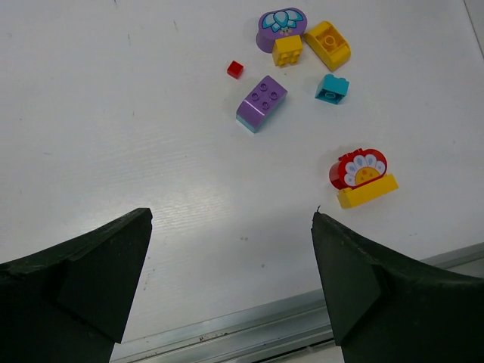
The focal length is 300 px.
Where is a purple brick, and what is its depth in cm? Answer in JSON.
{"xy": [268, 94], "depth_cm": 34.9}
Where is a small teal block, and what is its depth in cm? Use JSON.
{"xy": [331, 91], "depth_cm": 36.3}
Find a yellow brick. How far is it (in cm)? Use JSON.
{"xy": [288, 48], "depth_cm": 36.6}
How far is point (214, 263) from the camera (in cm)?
36.2
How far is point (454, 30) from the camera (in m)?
0.415
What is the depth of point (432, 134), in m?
0.395
